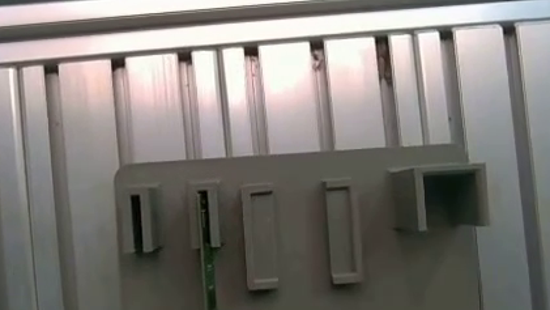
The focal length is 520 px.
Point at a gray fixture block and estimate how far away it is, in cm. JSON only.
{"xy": [435, 196], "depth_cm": 30.2}
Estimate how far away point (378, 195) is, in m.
0.301
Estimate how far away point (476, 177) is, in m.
0.266
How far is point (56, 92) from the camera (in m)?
0.311
